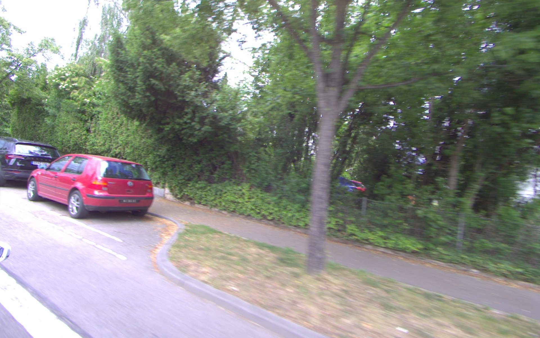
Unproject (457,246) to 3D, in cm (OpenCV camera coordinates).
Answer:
(415, 149, 620)

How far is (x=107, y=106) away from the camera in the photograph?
12512 millimetres

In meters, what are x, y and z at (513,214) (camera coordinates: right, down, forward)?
(4.81, 0.72, 5.51)

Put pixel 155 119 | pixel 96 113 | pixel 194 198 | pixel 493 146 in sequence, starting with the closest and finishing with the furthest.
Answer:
pixel 493 146
pixel 155 119
pixel 194 198
pixel 96 113

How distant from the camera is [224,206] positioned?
363 inches

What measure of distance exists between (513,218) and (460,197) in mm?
1669

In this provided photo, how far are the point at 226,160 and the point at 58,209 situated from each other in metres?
4.84

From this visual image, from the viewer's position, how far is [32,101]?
17.3m

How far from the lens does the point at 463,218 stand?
6.03 m

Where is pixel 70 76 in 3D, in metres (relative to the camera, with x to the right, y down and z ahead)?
(-10.10, -4.82, 13.94)

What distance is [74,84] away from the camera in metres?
13.8

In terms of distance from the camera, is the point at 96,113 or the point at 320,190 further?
the point at 96,113

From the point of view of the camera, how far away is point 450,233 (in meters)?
6.38

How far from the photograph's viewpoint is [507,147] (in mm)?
5774

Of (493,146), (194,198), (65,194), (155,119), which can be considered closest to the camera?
(493,146)

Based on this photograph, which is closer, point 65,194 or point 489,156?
point 489,156

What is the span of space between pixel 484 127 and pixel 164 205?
9389mm

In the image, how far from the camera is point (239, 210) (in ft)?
29.2

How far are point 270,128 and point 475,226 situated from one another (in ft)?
19.2

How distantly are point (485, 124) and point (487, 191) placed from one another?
4.95 feet

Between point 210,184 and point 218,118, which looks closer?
point 218,118

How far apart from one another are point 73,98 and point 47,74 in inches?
167

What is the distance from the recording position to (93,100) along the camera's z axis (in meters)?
13.3
